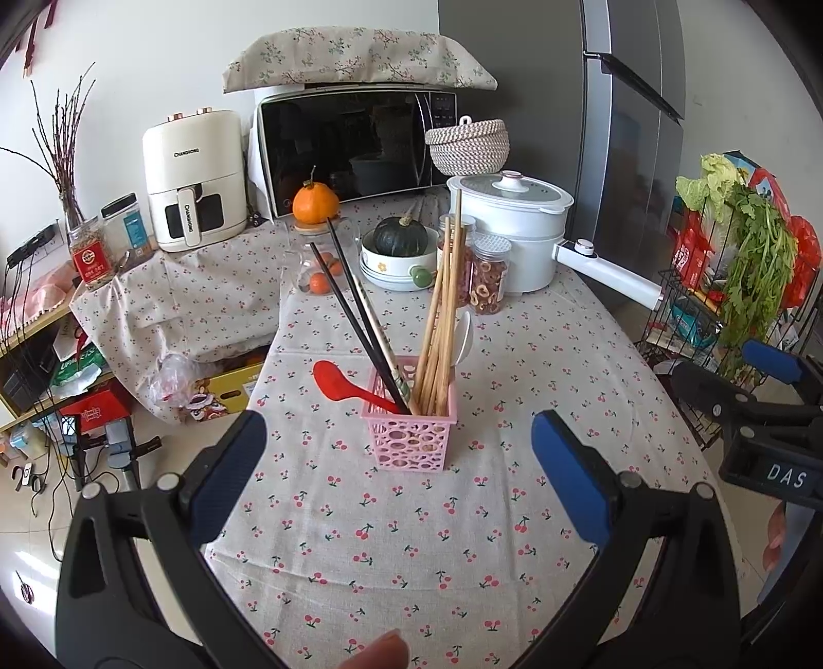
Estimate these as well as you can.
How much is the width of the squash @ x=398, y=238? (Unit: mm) 99 mm.
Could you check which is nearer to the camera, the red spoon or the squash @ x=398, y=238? The red spoon.
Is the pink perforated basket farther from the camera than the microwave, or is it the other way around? The microwave.
